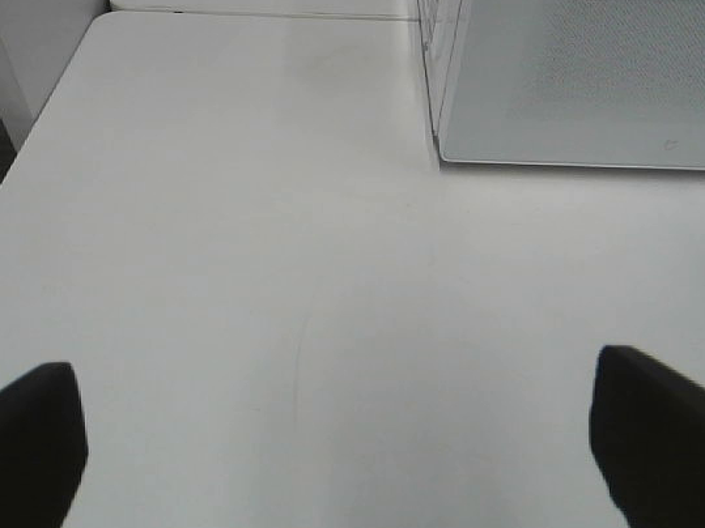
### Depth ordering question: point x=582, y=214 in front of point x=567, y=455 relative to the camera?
No.

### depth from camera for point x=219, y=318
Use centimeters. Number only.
43.6

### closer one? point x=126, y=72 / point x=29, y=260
point x=29, y=260

